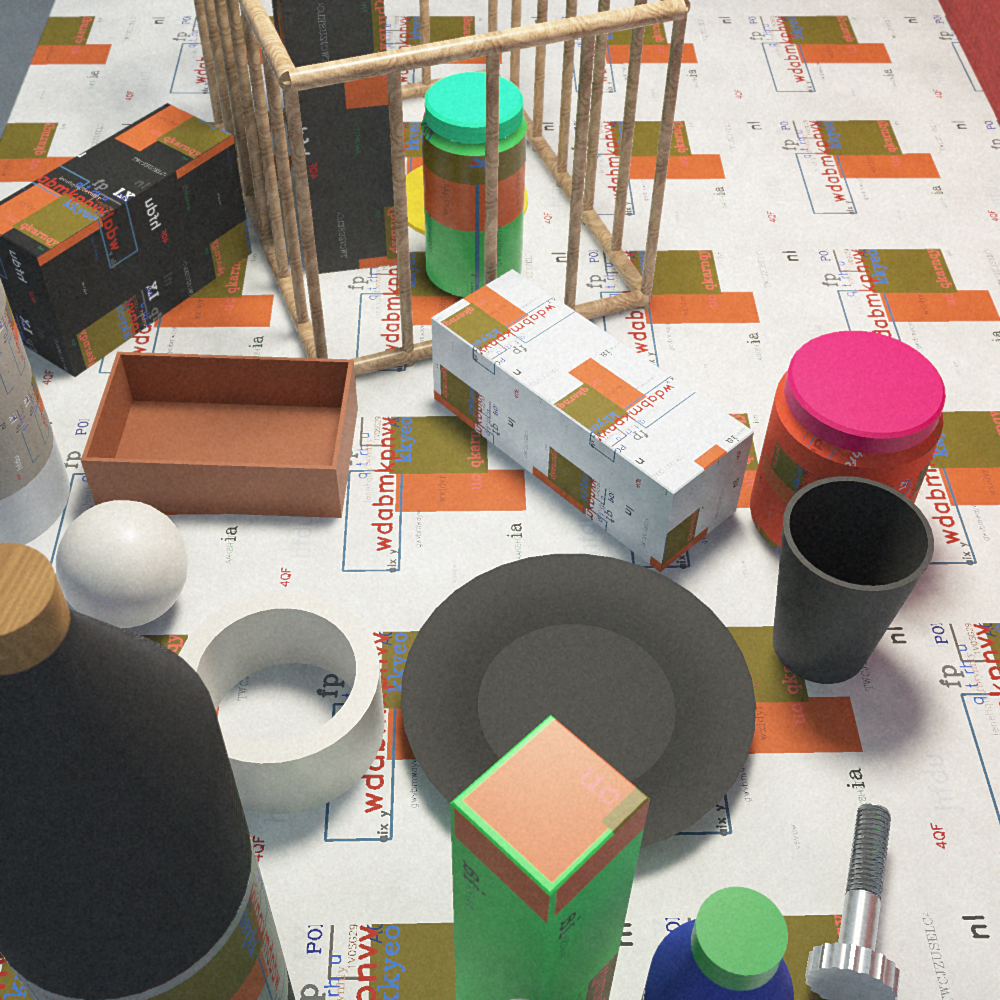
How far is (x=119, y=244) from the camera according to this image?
80.1 cm

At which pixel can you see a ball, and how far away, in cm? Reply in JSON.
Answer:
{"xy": [122, 563], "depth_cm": 65.2}

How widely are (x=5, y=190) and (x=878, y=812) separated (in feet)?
2.419

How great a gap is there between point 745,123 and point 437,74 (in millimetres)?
252

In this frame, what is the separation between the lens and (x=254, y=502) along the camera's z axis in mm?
743

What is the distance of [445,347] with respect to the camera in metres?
0.772

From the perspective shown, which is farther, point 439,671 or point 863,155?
point 863,155

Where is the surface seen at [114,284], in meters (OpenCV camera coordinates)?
(-0.239, -0.134, 0.813)

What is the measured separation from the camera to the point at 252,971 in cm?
46.7

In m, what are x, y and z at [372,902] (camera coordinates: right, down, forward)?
(-0.058, 0.184, 0.599)

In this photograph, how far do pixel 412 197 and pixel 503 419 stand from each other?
0.258m

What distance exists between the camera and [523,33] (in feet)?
2.266

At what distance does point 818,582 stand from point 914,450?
0.332 ft

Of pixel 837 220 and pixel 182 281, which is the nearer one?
pixel 182 281

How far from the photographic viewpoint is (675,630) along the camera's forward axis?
0.688m

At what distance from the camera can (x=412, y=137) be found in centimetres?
100.5

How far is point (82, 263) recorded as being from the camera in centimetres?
78.3

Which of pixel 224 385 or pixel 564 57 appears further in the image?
pixel 564 57
